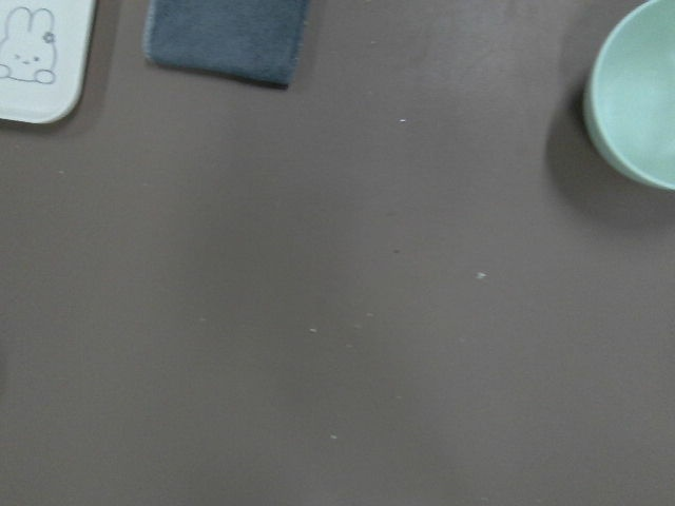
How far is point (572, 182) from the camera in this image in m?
0.376

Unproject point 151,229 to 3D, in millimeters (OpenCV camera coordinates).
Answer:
(-155, -18, 402)

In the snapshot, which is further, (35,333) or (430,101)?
(35,333)

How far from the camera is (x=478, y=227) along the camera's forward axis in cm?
38.1

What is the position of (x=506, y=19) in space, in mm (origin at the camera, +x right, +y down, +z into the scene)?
(131, -181, 380)

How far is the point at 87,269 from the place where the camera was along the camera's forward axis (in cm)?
40.6

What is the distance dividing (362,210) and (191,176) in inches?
5.63

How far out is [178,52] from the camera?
0.392 m

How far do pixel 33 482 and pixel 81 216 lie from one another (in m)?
0.228

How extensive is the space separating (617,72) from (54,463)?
1.787 ft

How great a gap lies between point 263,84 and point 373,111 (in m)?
0.093

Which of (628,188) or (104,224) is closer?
(628,188)

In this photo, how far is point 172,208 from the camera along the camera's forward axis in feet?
1.316

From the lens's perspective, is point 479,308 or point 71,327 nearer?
point 479,308

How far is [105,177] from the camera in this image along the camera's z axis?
406mm

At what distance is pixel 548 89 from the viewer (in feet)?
1.237

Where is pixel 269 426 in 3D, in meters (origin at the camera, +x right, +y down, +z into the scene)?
(-0.056, 0.141, 0.393)

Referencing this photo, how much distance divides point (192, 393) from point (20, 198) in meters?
0.220

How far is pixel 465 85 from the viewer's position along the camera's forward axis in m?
0.383

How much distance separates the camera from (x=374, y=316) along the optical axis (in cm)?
38.7

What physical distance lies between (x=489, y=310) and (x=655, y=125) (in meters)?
0.185
